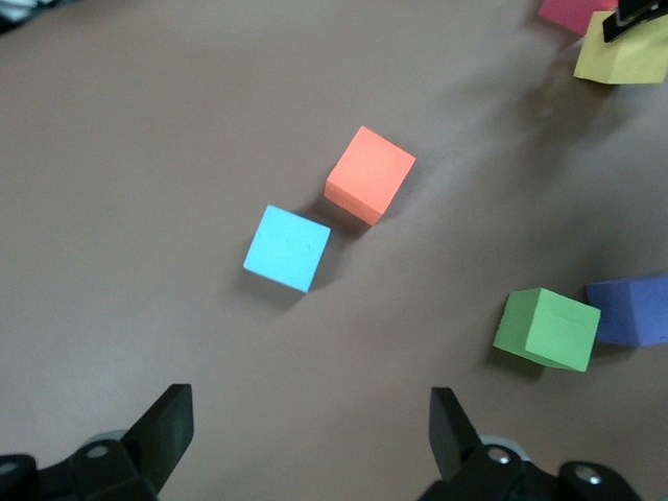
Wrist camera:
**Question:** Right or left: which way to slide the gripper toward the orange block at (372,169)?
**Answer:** right

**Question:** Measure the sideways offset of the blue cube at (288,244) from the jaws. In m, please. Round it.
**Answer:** left 0.03 m

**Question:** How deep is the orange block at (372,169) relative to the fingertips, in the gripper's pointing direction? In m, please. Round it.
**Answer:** 0.22 m

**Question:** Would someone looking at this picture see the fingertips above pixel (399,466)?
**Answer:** yes

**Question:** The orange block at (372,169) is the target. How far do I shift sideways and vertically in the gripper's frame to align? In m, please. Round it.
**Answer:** right 0.04 m, then up 0.12 m

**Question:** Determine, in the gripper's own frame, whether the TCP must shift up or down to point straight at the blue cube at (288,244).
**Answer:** up

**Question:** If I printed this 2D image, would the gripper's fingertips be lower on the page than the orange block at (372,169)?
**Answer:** yes

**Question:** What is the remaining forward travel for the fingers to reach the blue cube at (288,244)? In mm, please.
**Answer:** 195 mm

